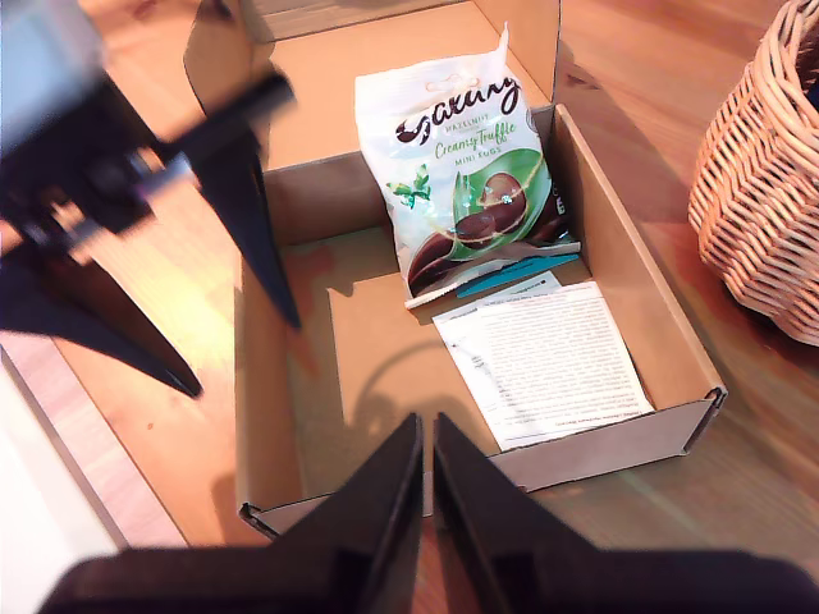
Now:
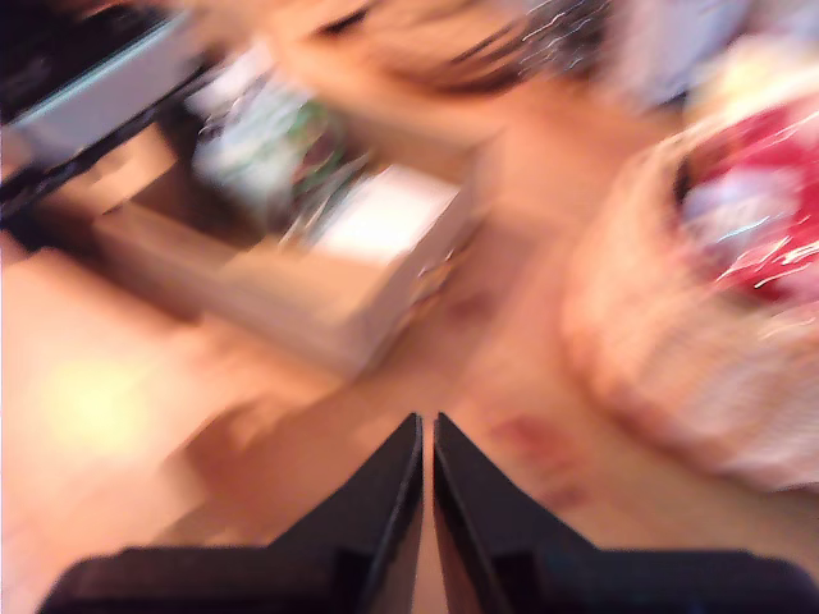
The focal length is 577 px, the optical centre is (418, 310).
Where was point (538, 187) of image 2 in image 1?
[627, 83]
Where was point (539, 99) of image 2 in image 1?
out of view
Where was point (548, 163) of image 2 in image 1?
[639, 56]
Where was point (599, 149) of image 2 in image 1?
[700, 38]
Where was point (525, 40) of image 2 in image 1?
out of view
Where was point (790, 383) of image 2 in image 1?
out of view
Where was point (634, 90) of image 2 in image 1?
out of view
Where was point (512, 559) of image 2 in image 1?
on the gripper
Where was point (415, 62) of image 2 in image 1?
out of view
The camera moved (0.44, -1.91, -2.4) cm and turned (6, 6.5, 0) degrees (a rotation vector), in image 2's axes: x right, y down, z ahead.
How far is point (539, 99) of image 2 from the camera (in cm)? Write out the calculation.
In image 1: out of view, so can't triangulate
Depth by eye: about 58.5 cm
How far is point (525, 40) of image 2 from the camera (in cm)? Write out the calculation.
In image 1: out of view, so can't triangulate
Depth by eye: about 60.7 cm
